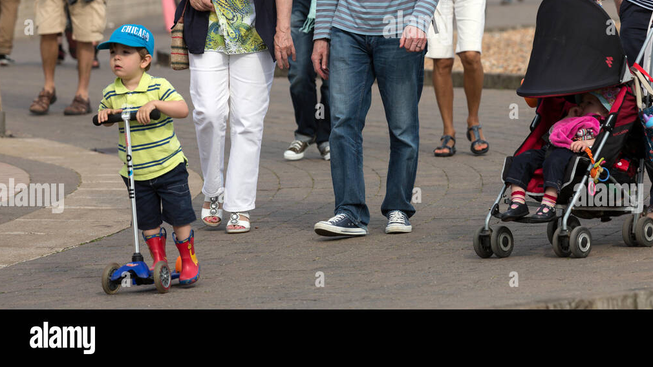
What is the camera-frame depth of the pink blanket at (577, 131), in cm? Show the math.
Opposite edges: (548, 141), (599, 120)
True span across the view ≈ 24.6 cm
Span in pixels = √((599 − 548)² + (141 − 120)²) = 55 px
Focal length ≈ 2730 px
Distance from the camera = focal length × true span / span in pixels = 2730 × 24.6 / 55 = 1221.1 cm
